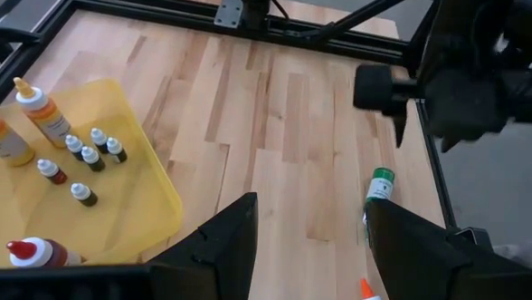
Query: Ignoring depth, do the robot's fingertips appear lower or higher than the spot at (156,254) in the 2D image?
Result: Higher.
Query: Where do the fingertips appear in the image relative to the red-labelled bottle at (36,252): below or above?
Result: Above.
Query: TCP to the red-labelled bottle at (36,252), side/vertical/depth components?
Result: 24.9 centimetres to the left, 12.3 centimetres down, 12.8 centimetres forward.
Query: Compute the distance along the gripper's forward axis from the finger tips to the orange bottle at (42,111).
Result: 27.1 centimetres.
